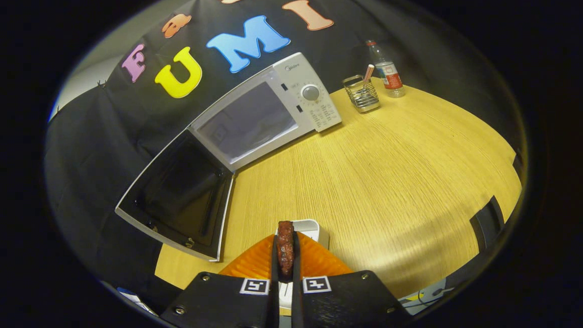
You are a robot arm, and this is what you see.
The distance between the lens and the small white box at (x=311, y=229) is 22.2 cm.
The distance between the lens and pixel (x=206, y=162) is 42.0 cm.
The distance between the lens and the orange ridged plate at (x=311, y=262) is 8.7 cm.
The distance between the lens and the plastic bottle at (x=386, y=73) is 32.2 cm.
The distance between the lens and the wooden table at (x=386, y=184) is 22.1 cm.
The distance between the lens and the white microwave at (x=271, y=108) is 39.2 cm.
